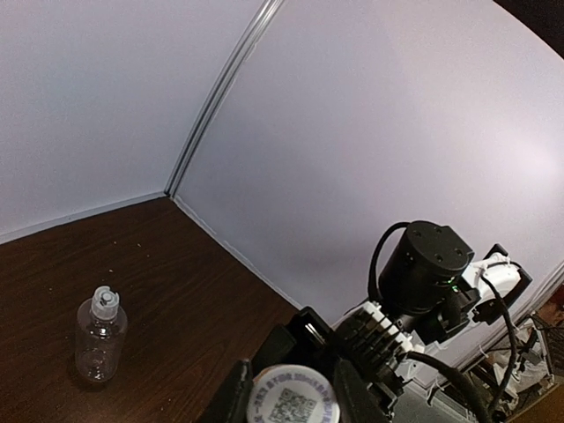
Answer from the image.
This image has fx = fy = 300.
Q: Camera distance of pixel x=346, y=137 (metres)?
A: Estimated at 0.687 metres.
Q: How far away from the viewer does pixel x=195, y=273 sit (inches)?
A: Somewhere near 26.1 inches.
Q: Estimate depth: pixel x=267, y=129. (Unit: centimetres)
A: About 75.3 centimetres from the camera.
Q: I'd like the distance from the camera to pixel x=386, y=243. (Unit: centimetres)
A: Roughly 71.1 centimetres from the viewpoint.
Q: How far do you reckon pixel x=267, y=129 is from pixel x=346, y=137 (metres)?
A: I'd say 0.210 metres.
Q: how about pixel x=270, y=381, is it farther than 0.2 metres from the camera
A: No.
